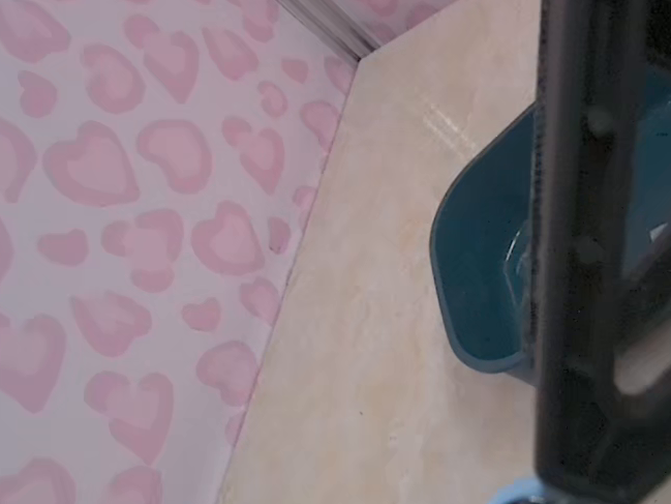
Operator: From the camera, how far is the surface at (256, 18)?
Robot: Depth: 85.2 centimetres.
Operator: Tell me how far into the scene the surface at (146, 419) sits, measured from the camera.
Robot: Approximately 68.2 centimetres.
Operator: What margin of depth does the surface at (4, 36) have over the surface at (403, 258)?
Robot: Close to 9.8 centimetres.
Operator: What's the straight distance from the surface at (256, 18) over to the surface at (146, 419)?
Robot: Just about 42.4 centimetres.
Operator: Distance between the surface at (403, 258) and the surface at (224, 326) please
Robot: They're about 21.9 centimetres apart.
Operator: distance from the surface at (425, 90) to the surface at (58, 199)?
Robot: They're about 33.2 centimetres apart.
Operator: Give me the range from the camera to the surface at (58, 199).
Robot: That's 69.0 centimetres.
